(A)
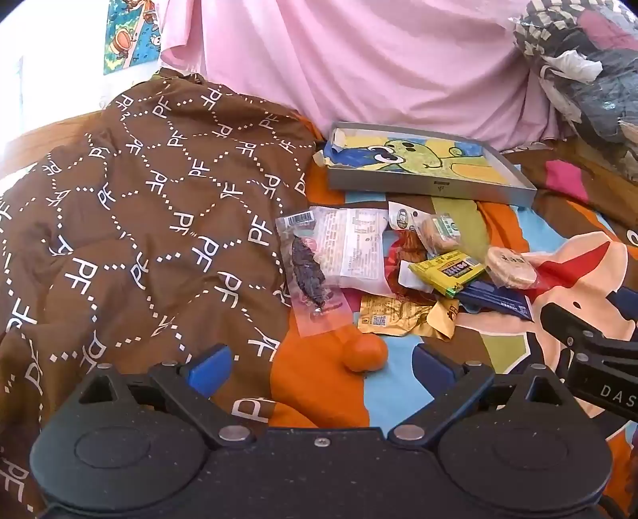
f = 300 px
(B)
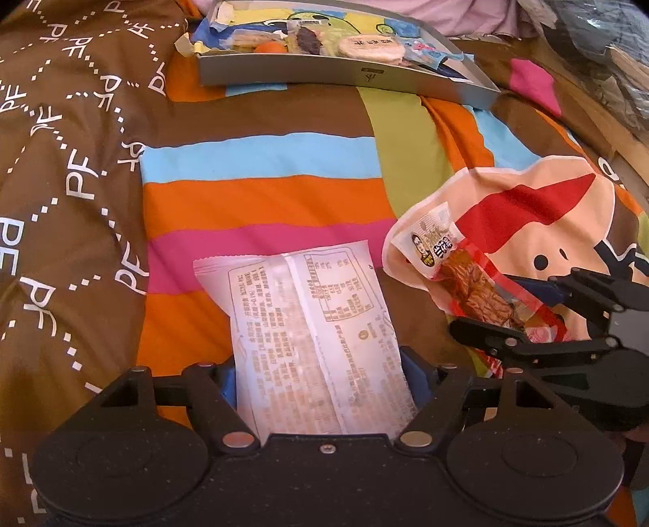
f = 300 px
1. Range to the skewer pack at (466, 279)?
About 7.7 in.
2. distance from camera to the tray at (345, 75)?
It's roughly 9.9 in from the lens.
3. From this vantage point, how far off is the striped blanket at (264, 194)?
Depth: 8.1 in.
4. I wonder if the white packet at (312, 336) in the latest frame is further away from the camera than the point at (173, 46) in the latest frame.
no
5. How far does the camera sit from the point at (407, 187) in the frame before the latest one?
I'd estimate 16.3 in.
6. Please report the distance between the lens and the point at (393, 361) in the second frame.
I'd say 5.0 in.
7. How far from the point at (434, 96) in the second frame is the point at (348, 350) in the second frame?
About 12.3 in, straight-line.
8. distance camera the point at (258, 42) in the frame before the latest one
About 18.3 in from the camera.
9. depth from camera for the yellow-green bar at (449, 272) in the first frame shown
Maybe 11.8 in.
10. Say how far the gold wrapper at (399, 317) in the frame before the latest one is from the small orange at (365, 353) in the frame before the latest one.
2.9 in or so.
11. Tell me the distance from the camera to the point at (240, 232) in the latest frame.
Around 7.5 in.
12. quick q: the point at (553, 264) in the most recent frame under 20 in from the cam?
yes
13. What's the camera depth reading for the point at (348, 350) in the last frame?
About 5.0 in from the camera.
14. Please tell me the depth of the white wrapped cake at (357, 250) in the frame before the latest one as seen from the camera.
Estimated at 12.8 in.
